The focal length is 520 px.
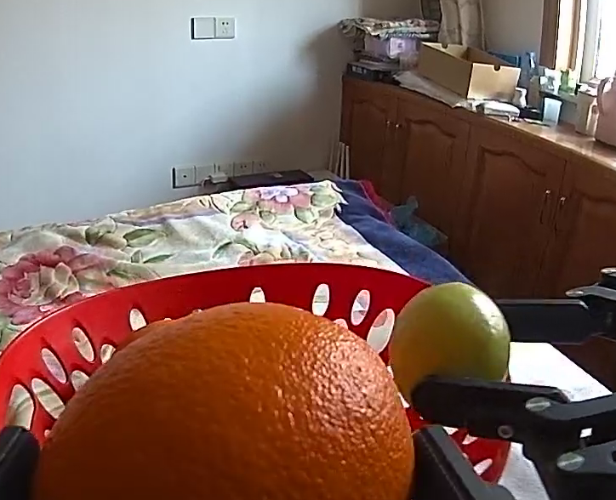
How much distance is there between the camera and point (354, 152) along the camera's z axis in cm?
222.3

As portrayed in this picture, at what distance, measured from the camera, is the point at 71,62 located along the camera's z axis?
1.633 meters

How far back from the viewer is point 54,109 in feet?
5.494

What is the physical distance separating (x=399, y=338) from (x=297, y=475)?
0.390 feet

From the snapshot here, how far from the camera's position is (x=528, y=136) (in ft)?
4.638

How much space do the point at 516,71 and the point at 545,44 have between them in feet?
0.682

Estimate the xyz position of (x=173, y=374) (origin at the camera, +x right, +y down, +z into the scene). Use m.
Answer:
(-0.022, 0.021, 0.084)

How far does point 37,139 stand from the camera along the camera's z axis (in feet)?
5.532

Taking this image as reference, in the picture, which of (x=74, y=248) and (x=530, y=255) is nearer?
(x=74, y=248)

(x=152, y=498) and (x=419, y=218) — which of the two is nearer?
(x=152, y=498)

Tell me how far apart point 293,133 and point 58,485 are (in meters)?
2.189

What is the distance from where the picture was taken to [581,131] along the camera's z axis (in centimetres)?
151.4

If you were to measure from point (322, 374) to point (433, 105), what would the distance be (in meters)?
1.788

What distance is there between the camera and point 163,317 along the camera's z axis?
30.9 centimetres

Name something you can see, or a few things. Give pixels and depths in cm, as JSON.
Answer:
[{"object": "large orange", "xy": [223, 487], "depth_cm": 7.4}, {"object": "red basket", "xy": [78, 334], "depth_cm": 26.7}, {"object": "bed", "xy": [27, 270], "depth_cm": 96.6}]

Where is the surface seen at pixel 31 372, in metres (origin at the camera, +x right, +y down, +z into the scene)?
(-0.134, 0.059, 0.224)

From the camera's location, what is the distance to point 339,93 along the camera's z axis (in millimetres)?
2213

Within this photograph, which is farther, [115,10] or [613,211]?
[115,10]
